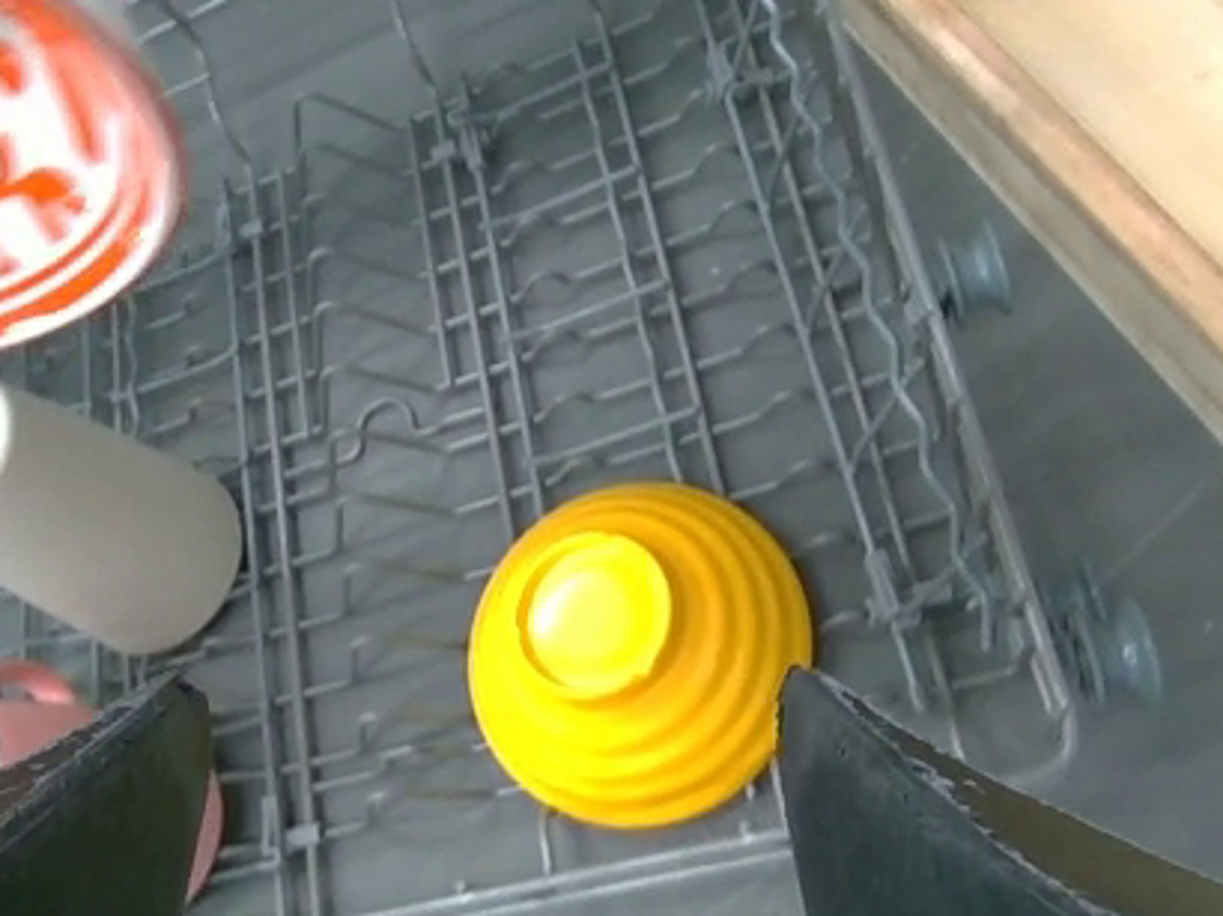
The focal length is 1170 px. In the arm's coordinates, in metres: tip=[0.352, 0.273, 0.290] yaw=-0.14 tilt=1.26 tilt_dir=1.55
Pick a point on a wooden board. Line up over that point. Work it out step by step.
Wooden board: pixel (1188, 31)
Going straight down, the gripper lands at: (780, 882)
Error right in the image ≈ 0.173 m
Error up in the image ≈ 0.293 m
Image right, in the arm's axes = (cos(yaw), sin(yaw)) = (cos(-0.14), sin(-0.14)) = (0.990, -0.140)
Image up, in the arm's axes = (-sin(yaw), cos(yaw)) = (0.140, 0.990)
Move = error right * image right + error up * image up = 0.173 * (0.990, -0.140) + 0.293 * (0.140, 0.990) = (0.212, 0.266) m
New position = tip + move = (0.352, 0.273) + (0.212, 0.266) = (0.564, 0.539) m
Length of the move = sqrt(0.212^2 + 0.266^2) = 0.340 m
Lined up before the move (within 0.02 m)? 0.340 >= 0.02, so no
